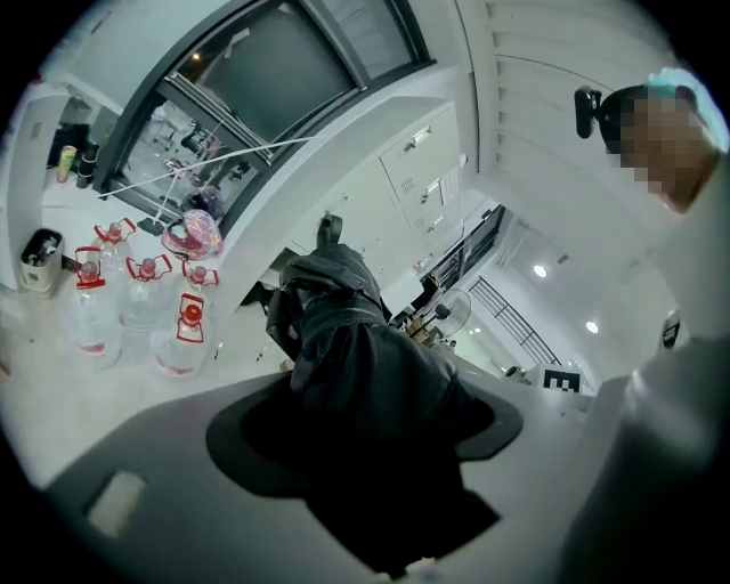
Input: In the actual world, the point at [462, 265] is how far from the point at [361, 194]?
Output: about 4682 mm
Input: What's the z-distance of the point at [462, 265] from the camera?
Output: about 4436 mm
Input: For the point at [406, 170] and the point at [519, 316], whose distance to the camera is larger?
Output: the point at [519, 316]
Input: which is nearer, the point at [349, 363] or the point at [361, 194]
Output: the point at [349, 363]
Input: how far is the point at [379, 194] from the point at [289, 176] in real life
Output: about 493 mm
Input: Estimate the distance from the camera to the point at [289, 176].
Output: about 740 mm
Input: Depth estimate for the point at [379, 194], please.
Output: about 651 mm
